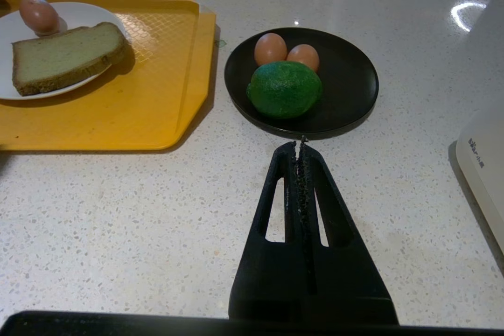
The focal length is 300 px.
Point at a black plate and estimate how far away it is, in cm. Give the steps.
Pixel: (347, 75)
Opposite edges: (225, 81), (378, 81)
Size in the image = 378 - 225 = 153 px
Physical size: about 19.9 cm
Depth = focal length * physical size / size in the image = 300 * 19.9 / 153 = 39.0 cm
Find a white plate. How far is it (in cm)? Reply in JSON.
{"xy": [7, 31], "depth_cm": 41.5}
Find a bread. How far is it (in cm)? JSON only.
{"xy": [57, 59], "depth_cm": 37.4}
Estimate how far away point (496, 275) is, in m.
0.287
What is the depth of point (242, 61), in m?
0.405
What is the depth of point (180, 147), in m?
0.344
